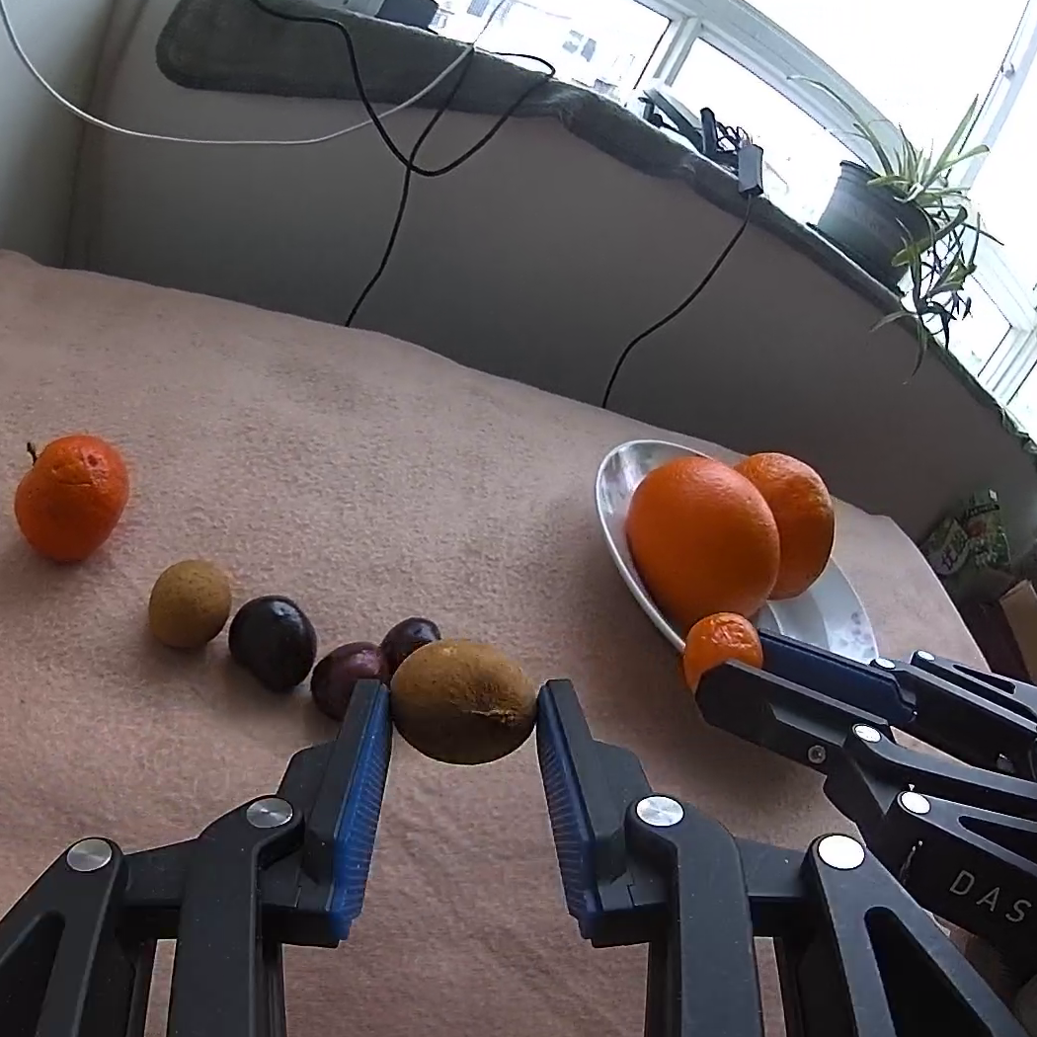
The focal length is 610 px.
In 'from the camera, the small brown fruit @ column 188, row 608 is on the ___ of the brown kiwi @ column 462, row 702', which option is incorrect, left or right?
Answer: Right.
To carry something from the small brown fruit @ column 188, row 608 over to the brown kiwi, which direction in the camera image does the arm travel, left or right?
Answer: Right.
